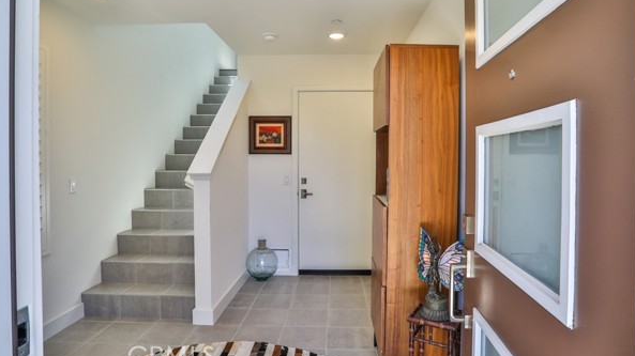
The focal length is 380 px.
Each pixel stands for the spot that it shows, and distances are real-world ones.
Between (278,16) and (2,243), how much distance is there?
9.43ft

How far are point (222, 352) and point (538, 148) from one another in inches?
80.2

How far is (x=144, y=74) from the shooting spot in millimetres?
3980

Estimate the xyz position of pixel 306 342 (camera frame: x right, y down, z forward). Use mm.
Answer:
(-74, 1153, 2675)

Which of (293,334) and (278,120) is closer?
(293,334)

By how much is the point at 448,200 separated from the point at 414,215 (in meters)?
0.19

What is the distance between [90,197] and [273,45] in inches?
84.5

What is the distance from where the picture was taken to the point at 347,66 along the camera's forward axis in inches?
163

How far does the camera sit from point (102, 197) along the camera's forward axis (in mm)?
3358

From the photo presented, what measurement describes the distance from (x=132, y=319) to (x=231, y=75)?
14.7 ft

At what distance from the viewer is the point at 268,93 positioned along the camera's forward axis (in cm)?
418

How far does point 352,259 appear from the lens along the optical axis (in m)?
4.23

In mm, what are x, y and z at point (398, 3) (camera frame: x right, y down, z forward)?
(580, -1241, 2717)

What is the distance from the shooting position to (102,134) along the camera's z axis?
3.32 meters

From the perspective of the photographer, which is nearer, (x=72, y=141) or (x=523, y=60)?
(x=523, y=60)

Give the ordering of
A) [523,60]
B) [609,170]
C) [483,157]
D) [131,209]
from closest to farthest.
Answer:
[609,170]
[523,60]
[483,157]
[131,209]

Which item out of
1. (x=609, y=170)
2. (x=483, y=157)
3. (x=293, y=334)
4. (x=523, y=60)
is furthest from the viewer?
(x=293, y=334)

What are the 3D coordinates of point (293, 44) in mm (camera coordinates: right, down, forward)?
(-229, -1309, 3749)

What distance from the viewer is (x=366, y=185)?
418 centimetres

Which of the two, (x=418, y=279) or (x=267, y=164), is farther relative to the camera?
(x=267, y=164)

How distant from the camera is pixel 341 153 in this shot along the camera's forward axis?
13.7 feet

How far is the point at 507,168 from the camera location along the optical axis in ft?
3.17

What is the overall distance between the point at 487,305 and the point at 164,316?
2.80m
